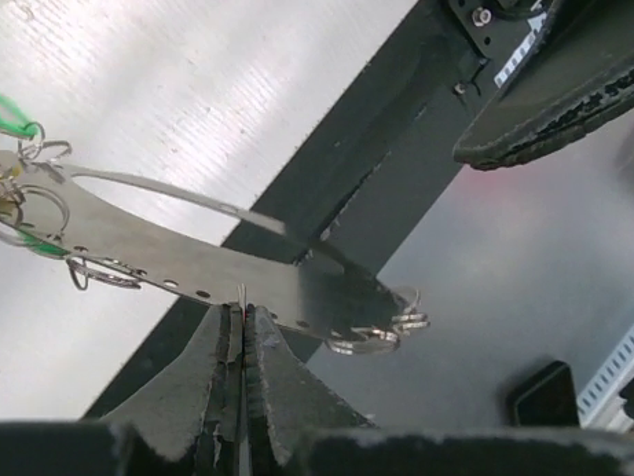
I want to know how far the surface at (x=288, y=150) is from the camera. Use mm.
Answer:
Roughly 432 millimeters.
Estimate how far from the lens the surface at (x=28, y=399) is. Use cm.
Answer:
38.2 centimeters or so.
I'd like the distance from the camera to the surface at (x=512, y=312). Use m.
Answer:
Around 0.604 meters.
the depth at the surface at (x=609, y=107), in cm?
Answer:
I'd estimate 10.8 centimeters.
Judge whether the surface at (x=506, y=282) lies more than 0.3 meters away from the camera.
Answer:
yes
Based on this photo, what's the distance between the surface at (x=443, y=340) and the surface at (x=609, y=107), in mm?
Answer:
My estimate is 477 millimeters.
